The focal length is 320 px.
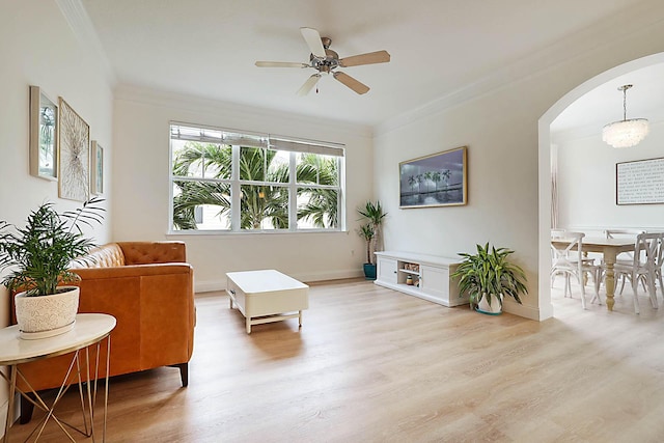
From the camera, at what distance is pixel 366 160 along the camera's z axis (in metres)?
5.99

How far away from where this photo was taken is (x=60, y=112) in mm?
2188

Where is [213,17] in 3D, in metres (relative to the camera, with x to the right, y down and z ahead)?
(-0.99, -1.70, 2.63)

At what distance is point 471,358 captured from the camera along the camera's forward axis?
2391mm

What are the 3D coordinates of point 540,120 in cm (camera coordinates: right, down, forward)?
(214, -104, 325)

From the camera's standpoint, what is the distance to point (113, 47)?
10.2ft

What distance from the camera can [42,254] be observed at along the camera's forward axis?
1302 mm

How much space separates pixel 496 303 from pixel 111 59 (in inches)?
194

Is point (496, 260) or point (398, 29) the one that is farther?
point (496, 260)

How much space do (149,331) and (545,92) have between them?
13.2 ft

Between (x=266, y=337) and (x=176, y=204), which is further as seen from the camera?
(x=176, y=204)

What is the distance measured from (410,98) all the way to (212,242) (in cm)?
354

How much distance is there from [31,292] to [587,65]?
4.29 meters

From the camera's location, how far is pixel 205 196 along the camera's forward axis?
4766mm

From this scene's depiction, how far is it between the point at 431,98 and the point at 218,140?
3.15 metres

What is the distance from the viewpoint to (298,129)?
530cm

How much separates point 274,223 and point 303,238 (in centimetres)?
55

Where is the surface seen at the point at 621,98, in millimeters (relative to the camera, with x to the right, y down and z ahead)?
(3900, -1660, 4242)

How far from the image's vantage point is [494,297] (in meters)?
3.51

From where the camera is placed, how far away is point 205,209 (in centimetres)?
476

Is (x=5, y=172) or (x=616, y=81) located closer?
(x=5, y=172)

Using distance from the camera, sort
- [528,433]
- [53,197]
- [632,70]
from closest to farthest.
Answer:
[528,433]
[53,197]
[632,70]

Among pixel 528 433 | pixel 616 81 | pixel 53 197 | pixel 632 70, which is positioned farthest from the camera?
pixel 616 81
